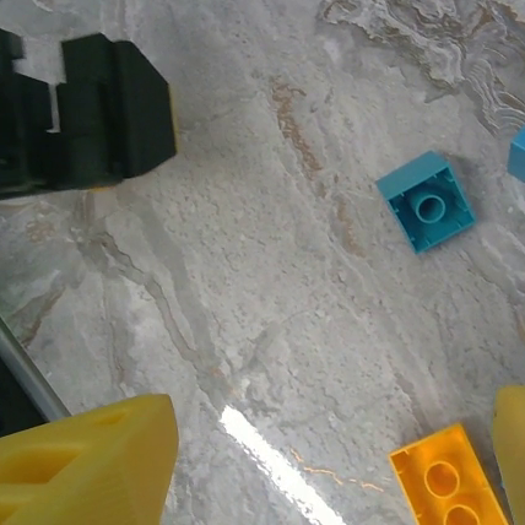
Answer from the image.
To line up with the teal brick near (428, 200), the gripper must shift right.
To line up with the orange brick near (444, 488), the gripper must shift right.
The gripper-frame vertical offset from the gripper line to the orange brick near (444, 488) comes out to 4in down.
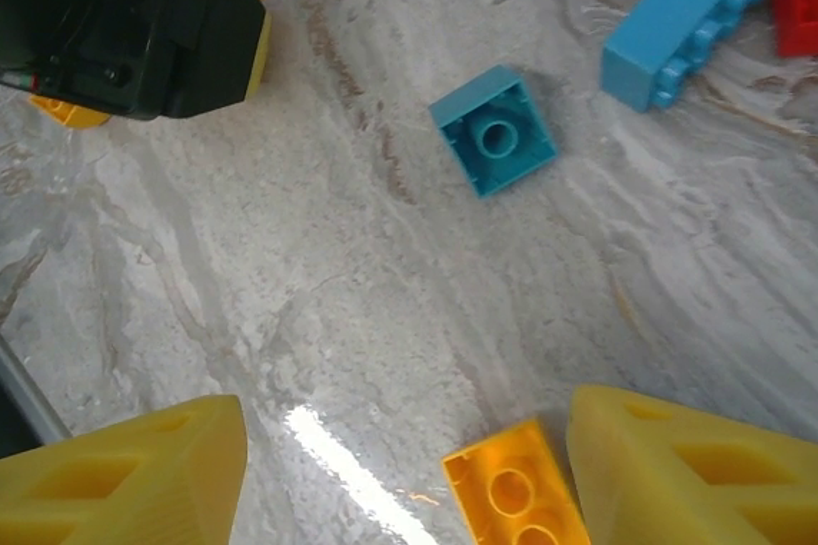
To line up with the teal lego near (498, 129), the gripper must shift right.
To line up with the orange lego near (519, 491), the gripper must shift right.
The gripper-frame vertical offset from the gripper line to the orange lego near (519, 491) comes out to 3in down.
